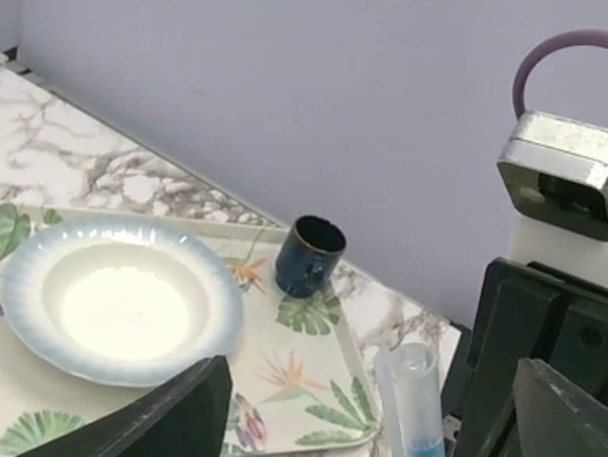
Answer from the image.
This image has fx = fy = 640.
Thinking about their actual sizes, which is smaller, the white plate seen at x=119, y=301 or the dark cup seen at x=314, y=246? The dark cup.
The dark cup is the destination. Which way should the white plate seen at x=119, y=301 be pushed: left or right? Right.
